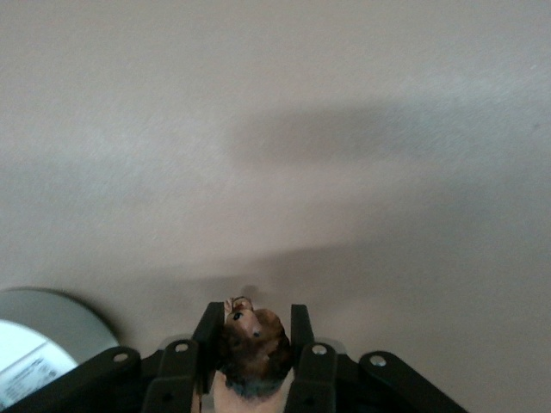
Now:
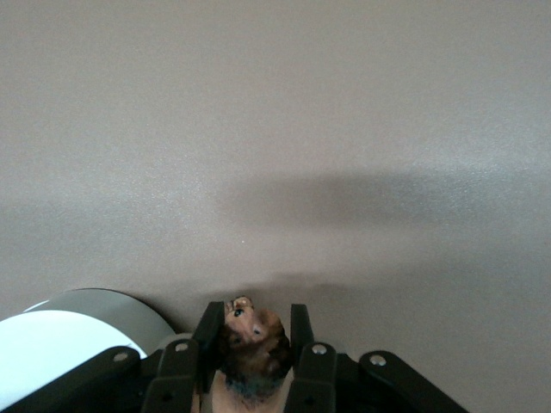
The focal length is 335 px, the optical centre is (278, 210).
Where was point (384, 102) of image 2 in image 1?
[279, 93]
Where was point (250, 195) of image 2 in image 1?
[155, 194]
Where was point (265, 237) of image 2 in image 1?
[173, 233]
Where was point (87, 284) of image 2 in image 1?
[11, 285]
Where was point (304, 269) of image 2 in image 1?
[213, 260]
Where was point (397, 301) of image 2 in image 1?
[302, 283]
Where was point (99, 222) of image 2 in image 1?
[12, 228]
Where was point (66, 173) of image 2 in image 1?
out of view
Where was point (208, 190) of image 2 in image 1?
[114, 191]
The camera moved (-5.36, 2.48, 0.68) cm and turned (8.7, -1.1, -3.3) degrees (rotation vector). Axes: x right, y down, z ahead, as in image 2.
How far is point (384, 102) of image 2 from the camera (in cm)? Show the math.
In image 1: (279, 93)
Lens distortion: small
Corrected for the turn = (279, 93) rotated by (-8.7, 1.1, 3.3) degrees = (290, 148)
Parallax in x = 290 - 384 = -94 px
Pixels from centre = 290 - 278 = 12 px
Depth = (focal length * move right - pixels from centre * move ahead) / parallax = (335 * (-5.36) - 12 * 0.68) / (-94) = (-1795.6 - 8.16) / (-94) = -1803.76 / (-94) = 19.2 cm
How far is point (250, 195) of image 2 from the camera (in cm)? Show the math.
In image 1: (155, 194)
Lens distortion: small
Corrected for the turn = (155, 194) rotated by (-8.7, 1.1, 3.3) degrees = (162, 238)
Parallax in x = 162 - 250 = -88 px
Pixels from centre = 162 - 278 = -116 px
Depth = (focal length * move right - pixels from centre * move ahead) / parallax = (335 * (-5.36) - (-116) * 0.68) / (-88) = (-1795.6 - (-78.88)) / (-88) = -1716.72 / (-88) = 19.5 cm
